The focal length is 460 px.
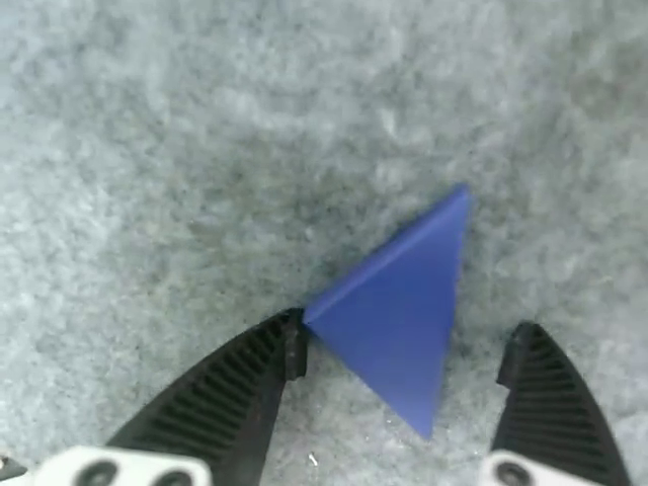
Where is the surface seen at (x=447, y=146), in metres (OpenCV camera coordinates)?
(0.030, -0.021, 0.108)

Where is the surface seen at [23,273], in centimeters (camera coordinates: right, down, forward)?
(-8.2, 1.0, 12.7)

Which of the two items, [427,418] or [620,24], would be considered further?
[427,418]

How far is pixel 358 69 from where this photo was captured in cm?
10.4

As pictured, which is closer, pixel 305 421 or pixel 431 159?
pixel 431 159

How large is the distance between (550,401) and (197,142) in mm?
95

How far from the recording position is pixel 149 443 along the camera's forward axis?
0.261ft

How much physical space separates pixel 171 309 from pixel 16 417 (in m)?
0.067

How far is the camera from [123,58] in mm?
107

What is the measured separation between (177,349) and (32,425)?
0.058m

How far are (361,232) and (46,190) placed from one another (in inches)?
3.22

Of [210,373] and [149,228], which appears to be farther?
[149,228]

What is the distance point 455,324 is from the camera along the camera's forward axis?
0.123m

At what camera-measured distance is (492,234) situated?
0.114 meters

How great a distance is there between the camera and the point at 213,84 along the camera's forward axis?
10.8 centimetres

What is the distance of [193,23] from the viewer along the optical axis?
0.104 metres

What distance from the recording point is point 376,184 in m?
0.112
